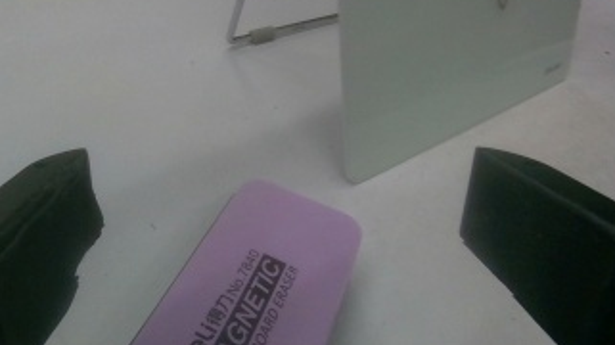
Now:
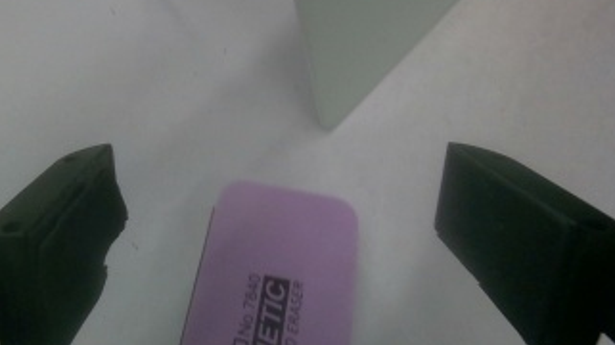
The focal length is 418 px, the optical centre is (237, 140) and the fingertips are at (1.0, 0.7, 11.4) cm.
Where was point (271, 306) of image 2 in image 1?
[262, 279]
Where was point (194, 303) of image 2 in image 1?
[192, 258]
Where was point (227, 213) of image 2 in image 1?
[241, 202]
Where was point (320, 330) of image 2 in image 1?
[306, 312]
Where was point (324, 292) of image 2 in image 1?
[316, 282]
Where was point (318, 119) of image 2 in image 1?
[344, 172]
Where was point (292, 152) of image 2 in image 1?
[312, 193]
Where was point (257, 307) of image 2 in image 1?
[250, 276]
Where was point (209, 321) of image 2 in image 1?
[202, 274]
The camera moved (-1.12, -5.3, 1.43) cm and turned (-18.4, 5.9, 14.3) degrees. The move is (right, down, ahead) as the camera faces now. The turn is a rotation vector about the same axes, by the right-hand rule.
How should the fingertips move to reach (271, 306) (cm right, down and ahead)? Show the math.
In image 1: (262, 279)
Lens distortion: small
Without the rotation = (262, 279) rotated by (18.4, -5.9, -14.3) degrees = (234, 136)
Shift in y = 136 - 306 = -170 px
Pixels from centre = 136 - 140 = -4 px
Depth = (focal length * move down - pixels from centre * move ahead) / shift = (418 * (-5.3) - (-4) * 1.43) / (-170) = (-2215.4 - (-5.72)) / (-170) = -2209.68 / (-170) = 13.0 cm
Right of the camera = (x - centre x) * depth / focal length = (271 - 237) * 13.0 / 418 = 1.1 cm
Down from the camera = (y - centre y) * depth / focal length = (306 - 140) * 13.0 / 418 = 5.2 cm
Offset = (right, down, depth) - fingertips = (1.1, 5.2, 13.0) - (1.0, 0.7, 11.4) = (0.1, 4.5, 1.6) cm
Is that point where the fingertips would close? no
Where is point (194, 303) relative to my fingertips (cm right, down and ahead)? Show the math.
In image 1: (192, 258)
Lens distortion: small
Without the rotation = (192, 258) rotated by (18.4, -5.9, -14.3) degrees = (164, 135)
Shift in y = 135 - 303 = -168 px
Pixels from centre = 135 - 140 = -5 px
Depth = (focal length * move down - pixels from centre * move ahead) / shift = (418 * (-5.3) - (-5) * 1.43) / (-168) = (-2215.4 - (-7.15)) / (-168) = -2208.25 / (-168) = 13.1 cm
Right of the camera = (x - centre x) * depth / focal length = (194 - 237) * 13.1 / 418 = -1.3 cm
Down from the camera = (y - centre y) * depth / focal length = (303 - 140) * 13.1 / 418 = 5.1 cm
Offset = (right, down, depth) - fingertips = (-1.3, 5.1, 13.1) - (1.0, 0.7, 11.4) = (-2.3, 4.4, 1.7) cm
Is that point where the fingertips would close? no
